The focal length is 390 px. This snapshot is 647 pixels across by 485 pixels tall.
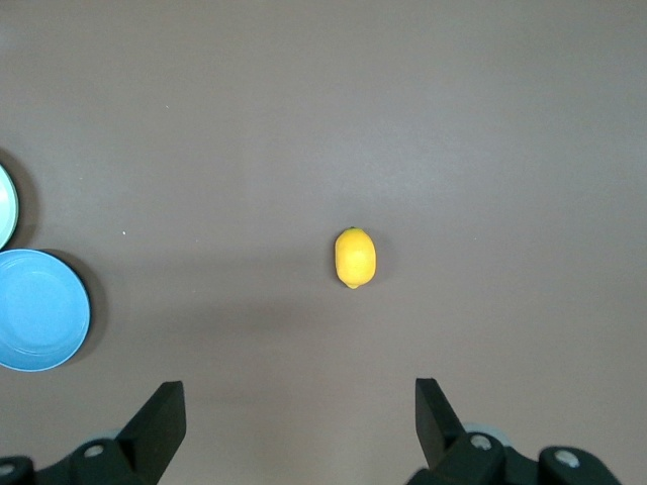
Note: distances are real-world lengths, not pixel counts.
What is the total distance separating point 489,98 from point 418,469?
2.027ft

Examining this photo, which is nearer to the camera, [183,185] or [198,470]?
[183,185]

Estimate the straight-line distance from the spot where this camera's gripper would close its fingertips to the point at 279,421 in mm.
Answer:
550

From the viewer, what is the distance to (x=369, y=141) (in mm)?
602

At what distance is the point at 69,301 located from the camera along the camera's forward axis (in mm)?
622

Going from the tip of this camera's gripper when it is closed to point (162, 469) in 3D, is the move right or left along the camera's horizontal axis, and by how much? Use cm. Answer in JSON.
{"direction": "left", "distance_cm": 4.3}

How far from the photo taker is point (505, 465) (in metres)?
0.098

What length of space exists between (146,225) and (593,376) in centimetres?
77.0

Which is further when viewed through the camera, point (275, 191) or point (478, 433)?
point (275, 191)

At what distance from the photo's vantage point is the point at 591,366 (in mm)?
638

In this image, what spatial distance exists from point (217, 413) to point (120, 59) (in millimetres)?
587

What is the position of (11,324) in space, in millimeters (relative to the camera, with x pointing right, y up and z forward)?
(-511, -131, 630)

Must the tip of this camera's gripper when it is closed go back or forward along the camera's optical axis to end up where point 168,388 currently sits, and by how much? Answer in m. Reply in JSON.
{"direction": "back", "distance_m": 0.023}

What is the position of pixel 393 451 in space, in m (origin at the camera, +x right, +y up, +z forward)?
(0.115, -0.351, 0.658)

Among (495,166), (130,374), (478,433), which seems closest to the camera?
(478,433)

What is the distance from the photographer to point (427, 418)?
0.131 meters

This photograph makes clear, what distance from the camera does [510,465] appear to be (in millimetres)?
99

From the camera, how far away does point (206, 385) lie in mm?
649

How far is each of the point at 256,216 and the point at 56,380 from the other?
44.0 centimetres

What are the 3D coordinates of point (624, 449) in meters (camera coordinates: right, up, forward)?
(0.501, -0.345, 0.653)

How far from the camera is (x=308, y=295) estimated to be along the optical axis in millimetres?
630

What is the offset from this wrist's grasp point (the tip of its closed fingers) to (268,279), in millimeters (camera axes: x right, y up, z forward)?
(-82, 3, 465)

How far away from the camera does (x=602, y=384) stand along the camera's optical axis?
64.1cm

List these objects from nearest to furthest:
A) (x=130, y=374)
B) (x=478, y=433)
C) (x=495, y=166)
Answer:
(x=478, y=433), (x=495, y=166), (x=130, y=374)

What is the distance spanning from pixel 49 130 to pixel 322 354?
0.559m

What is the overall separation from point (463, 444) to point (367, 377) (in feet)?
1.854

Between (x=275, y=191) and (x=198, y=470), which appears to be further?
(x=198, y=470)
